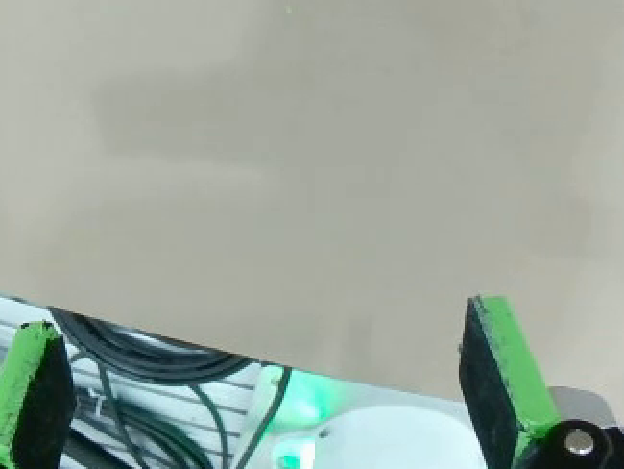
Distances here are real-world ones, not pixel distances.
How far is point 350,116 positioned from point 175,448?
416mm

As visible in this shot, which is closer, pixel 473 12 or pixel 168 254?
pixel 473 12

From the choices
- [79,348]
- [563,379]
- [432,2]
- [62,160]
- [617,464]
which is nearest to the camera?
[617,464]

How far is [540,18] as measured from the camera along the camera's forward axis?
0.664ft

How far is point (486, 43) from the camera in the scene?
208 mm

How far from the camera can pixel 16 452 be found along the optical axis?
0.097m

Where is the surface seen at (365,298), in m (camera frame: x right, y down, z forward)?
(0.021, 0.025, 0.269)

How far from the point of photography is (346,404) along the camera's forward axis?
50.0 centimetres

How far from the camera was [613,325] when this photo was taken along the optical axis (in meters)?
0.271

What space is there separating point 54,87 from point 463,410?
1.261 feet

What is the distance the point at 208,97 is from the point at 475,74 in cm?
8.7

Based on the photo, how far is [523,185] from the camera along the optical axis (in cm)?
23.7

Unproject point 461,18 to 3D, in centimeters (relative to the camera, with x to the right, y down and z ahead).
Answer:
(4.7, -6.6, 20.5)

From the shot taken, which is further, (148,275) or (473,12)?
(148,275)

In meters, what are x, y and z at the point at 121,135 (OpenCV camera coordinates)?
(-0.066, -0.034, 0.234)

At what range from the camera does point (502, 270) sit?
25.8 centimetres

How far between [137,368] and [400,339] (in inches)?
10.59

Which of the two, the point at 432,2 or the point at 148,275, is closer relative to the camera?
the point at 432,2

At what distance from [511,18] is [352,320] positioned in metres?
0.132

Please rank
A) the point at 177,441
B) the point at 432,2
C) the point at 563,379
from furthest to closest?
the point at 177,441 > the point at 563,379 > the point at 432,2

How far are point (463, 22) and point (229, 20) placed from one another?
0.240ft

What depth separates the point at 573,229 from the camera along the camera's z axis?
0.807 feet

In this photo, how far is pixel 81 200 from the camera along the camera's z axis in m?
0.252
